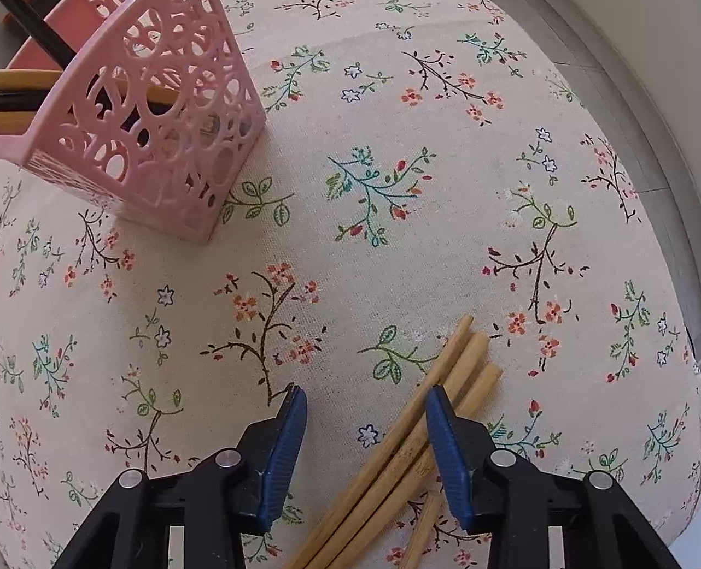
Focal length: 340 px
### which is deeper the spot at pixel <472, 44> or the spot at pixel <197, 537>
The spot at pixel <472, 44>.

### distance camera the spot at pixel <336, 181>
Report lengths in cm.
14.2 centimetres.

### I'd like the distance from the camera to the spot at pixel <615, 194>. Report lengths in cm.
14.1 centimetres.

